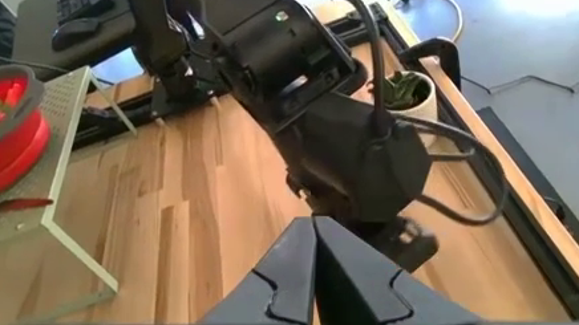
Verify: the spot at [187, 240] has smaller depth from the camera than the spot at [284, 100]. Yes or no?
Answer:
No
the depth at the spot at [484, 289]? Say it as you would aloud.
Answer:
Forty-one centimetres
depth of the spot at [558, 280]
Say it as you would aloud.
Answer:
Thirty-nine centimetres
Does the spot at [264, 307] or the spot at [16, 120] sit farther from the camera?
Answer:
The spot at [16, 120]
